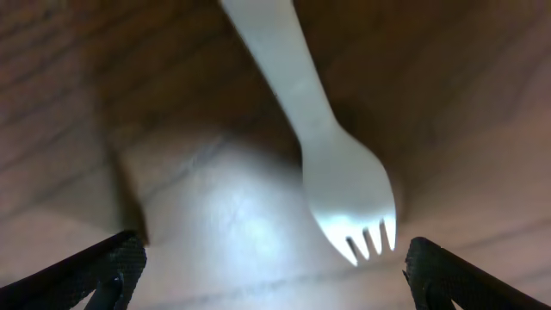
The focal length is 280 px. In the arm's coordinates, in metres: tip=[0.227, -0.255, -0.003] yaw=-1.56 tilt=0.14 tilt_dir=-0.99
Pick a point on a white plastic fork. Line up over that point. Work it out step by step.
White plastic fork: at (347, 183)
Where the gripper would land: (269, 238)
Gap right in the image ≈ 0.027 m
Gap up in the image ≈ 0.022 m
Image right, in the arm's axes = (cos(yaw), sin(yaw)) = (cos(-1.56), sin(-1.56)) = (0.011, -1.000)
Image up, in the arm's axes = (-sin(yaw), cos(yaw)) = (1.000, 0.011)
Move = gap right · image right + gap up · image up = 0.027 · (0.011, -1.000) + 0.022 · (1.000, 0.011) = (0.022, -0.027) m
Goal = tip + move = (0.227, -0.255) + (0.022, -0.027) = (0.249, -0.282) m
Distance to move = √(0.022² + (-0.027)²) = 0.035 m
Lined up to begin with (within 0.02 m)? 0.035 ≥ 0.02, so no
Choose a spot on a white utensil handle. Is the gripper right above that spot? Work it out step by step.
White utensil handle: at (264, 20)
Where the gripper would land: (269, 238)
Gap right in the image ≈ -0.001 m
Gap up in the image ≈ 0.074 m
Image right, in the arm's axes = (cos(yaw), sin(yaw)) = (cos(-1.56), sin(-1.56)) = (0.011, -1.000)
Image up, in the arm's axes = (-sin(yaw), cos(yaw)) = (1.000, 0.011)
Move = gap right · image right + gap up · image up = -0.001 · (0.011, -1.000) + 0.074 · (1.000, 0.011) = (0.074, 0.002) m
Goal = tip + move = (0.227, -0.255) + (0.074, 0.002) = (0.301, -0.253) m
Distance to move = √(0.074² + 0.002²) = 0.074 m
Lined up (within 0.02 m)? 0.074 ≥ 0.02, so no
